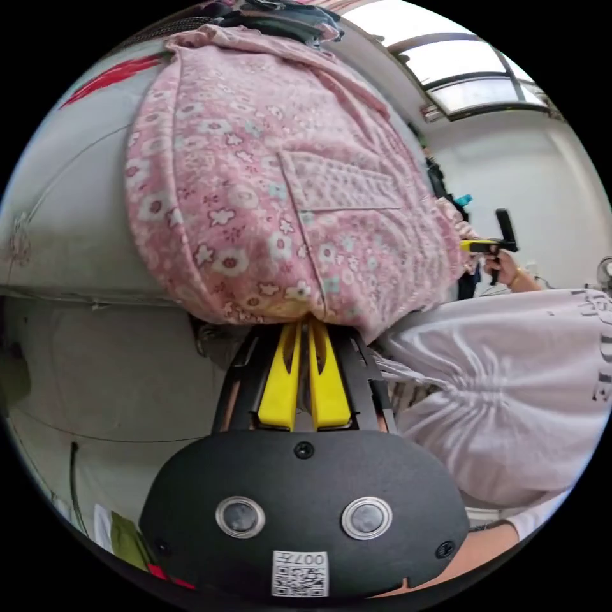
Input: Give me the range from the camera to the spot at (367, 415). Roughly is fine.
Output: 6 centimeters
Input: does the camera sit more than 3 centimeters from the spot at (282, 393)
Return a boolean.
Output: true
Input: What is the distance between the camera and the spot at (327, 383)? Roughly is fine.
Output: 7 centimeters
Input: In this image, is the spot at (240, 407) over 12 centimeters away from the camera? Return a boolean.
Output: false
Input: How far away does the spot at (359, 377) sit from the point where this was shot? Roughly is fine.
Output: 8 centimeters
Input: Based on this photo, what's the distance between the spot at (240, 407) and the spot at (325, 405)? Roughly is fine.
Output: 3 centimeters
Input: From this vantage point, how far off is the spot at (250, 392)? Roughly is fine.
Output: 7 centimeters
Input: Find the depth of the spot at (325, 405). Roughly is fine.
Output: 7 centimeters
